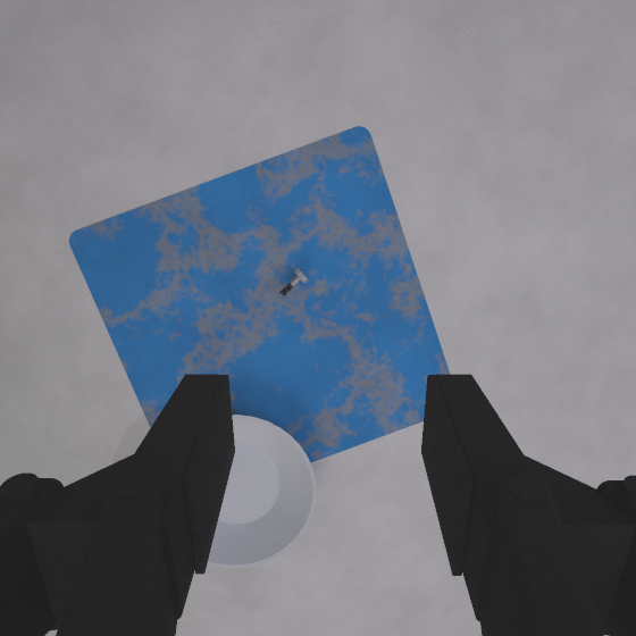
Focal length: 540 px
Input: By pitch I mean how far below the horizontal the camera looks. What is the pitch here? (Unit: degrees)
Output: 80 deg
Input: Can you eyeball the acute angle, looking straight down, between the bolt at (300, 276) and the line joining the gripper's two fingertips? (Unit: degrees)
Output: 43 deg
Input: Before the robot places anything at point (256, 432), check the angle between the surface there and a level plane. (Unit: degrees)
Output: 34 deg
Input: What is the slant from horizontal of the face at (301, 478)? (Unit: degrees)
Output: 34 deg
